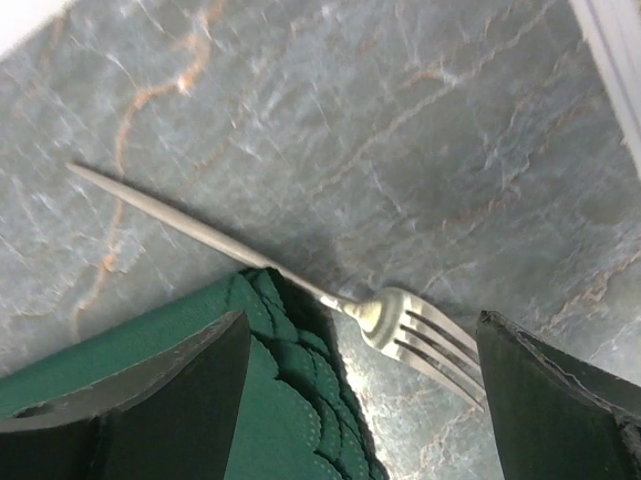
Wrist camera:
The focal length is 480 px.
If an object sitting exactly at the photo's centre swapped places with the slim pale handle, which way would that object move, right or left? left
If the camera had to dodge the slim pale handle, which way should it dodge, left or right? right
